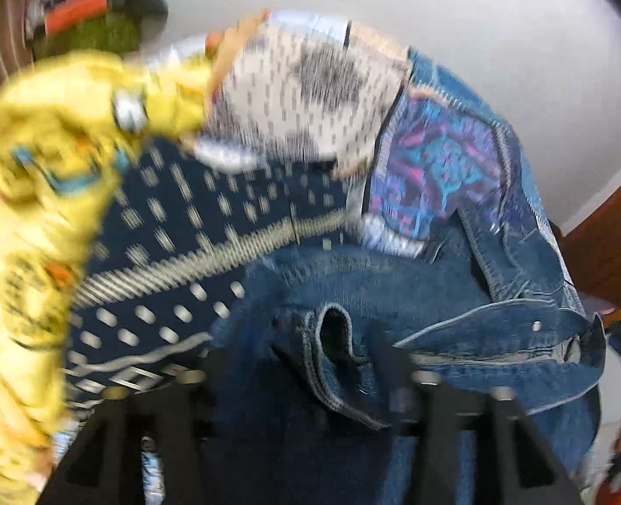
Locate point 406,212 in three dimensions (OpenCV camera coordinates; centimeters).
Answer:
(10.5, -4.4, 27.9)

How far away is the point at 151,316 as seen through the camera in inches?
5.57

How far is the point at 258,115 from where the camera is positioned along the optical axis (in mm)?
271

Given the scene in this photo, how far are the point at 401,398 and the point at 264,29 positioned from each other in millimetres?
397

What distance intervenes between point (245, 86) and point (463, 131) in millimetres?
327

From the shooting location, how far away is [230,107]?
0.842 ft

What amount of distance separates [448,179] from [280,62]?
25.5cm

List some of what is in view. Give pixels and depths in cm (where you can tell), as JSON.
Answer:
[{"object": "yellow printed garment", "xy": [47, 151]}, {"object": "blue denim jacket", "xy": [439, 282], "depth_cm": 19.0}, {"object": "stitched hem", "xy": [334, 352]}]

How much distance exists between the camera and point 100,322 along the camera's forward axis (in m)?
0.123

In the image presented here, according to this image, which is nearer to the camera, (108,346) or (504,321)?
(108,346)

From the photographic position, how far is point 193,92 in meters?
0.244

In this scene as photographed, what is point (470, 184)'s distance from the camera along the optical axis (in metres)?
0.305

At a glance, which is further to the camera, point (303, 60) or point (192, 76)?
point (303, 60)

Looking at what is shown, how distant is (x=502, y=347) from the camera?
0.495 ft

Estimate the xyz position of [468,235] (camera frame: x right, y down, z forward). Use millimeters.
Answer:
(140, -16, 208)

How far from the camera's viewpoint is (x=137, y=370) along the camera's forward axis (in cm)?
12.4

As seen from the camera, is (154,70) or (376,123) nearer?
(154,70)

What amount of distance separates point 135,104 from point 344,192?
22.8cm
